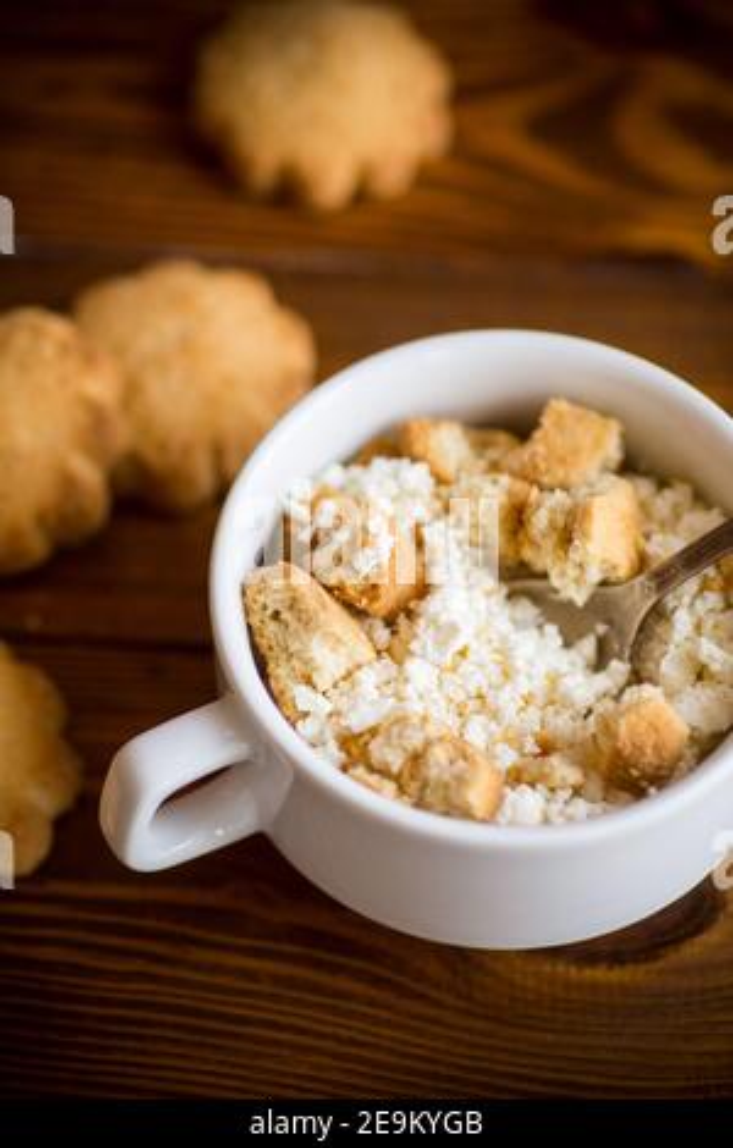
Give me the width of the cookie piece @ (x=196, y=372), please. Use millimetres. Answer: 60 millimeters
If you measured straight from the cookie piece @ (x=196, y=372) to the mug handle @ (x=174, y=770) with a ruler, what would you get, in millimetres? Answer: 145 millimeters
